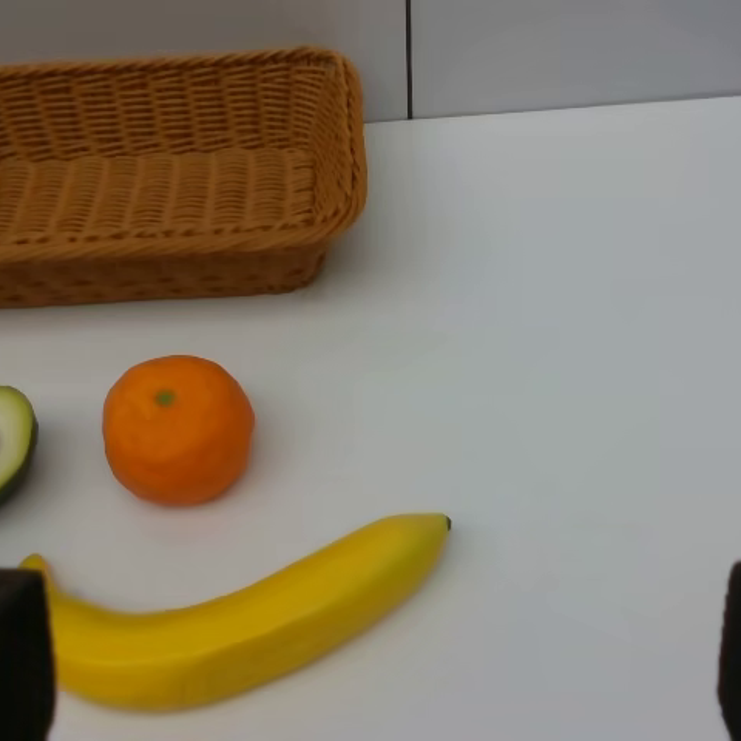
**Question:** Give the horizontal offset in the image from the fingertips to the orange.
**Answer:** 91 mm left

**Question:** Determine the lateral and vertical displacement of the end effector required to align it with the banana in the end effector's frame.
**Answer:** 74 mm left; 170 mm down

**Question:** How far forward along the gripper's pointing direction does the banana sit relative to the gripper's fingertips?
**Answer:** Approximately 202 mm

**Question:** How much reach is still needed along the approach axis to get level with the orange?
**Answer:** Approximately 292 mm

